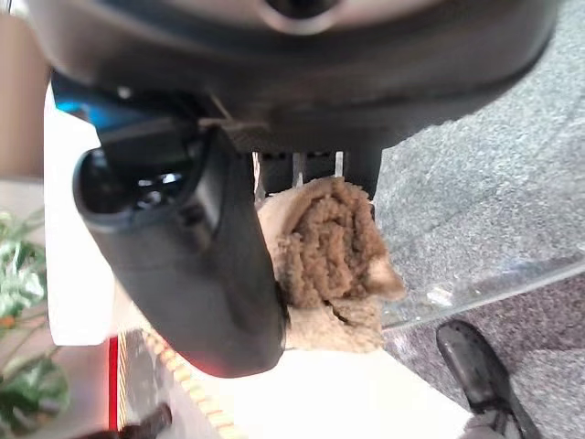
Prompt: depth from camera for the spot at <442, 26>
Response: Estimated at 4.1 cm.

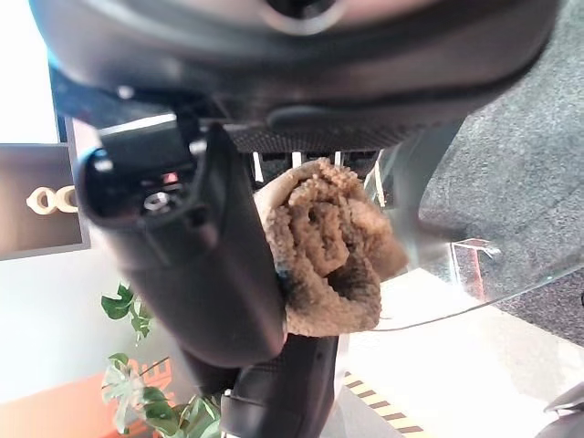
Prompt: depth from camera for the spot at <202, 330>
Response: Estimated at 8.1 cm.

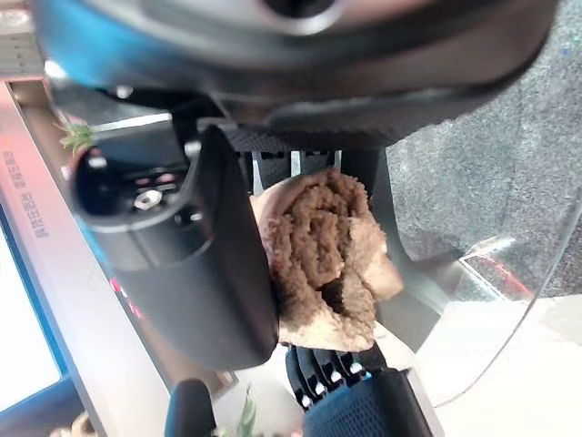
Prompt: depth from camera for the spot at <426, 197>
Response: Estimated at 68.1 cm.

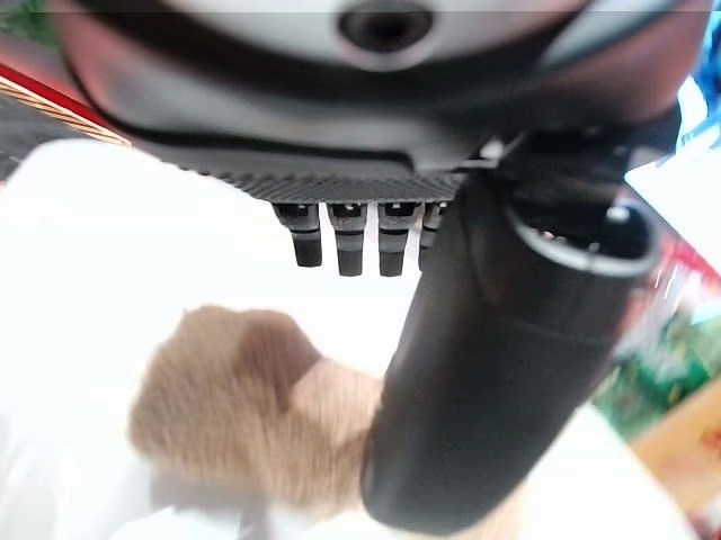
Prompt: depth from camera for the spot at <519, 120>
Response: Estimated at 4.9 cm.

